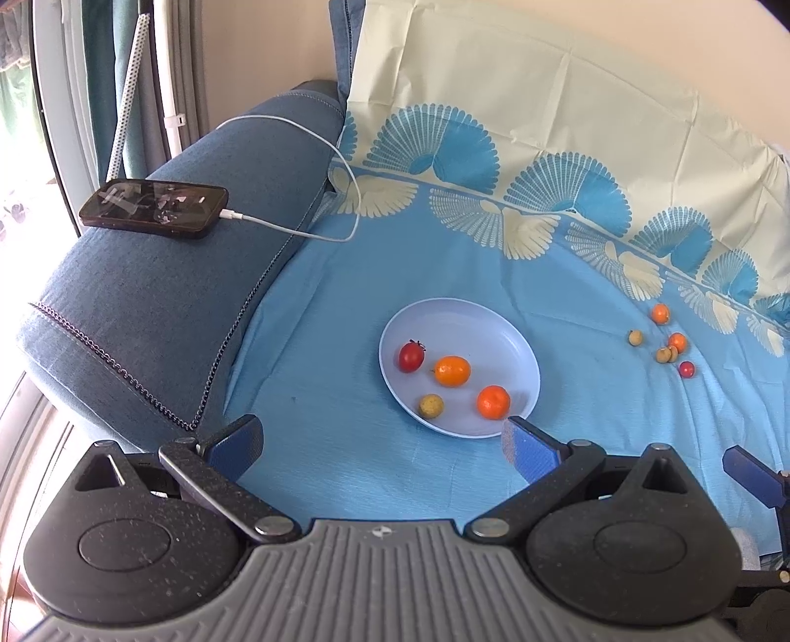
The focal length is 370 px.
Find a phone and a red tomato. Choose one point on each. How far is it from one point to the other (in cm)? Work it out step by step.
Phone: pixel (163, 208), depth ≈ 29.0 cm
Red tomato: pixel (413, 353), depth ≈ 40.1 cm
Difference across the image ≈ 27.9 cm
Depth difference = 40.1 - 29.0 = 11.1 cm
Distance = sqrt(difference across the image^2 + depth difference^2) = sqrt(27.9^2 + 11.1^2) = 30.0 cm
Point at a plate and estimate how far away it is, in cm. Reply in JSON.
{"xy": [451, 326], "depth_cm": 45.9}
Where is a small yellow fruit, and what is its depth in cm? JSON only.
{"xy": [432, 406], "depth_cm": 36.5}
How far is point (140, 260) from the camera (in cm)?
26.2
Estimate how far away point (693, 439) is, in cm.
38.7
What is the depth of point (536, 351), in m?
0.463
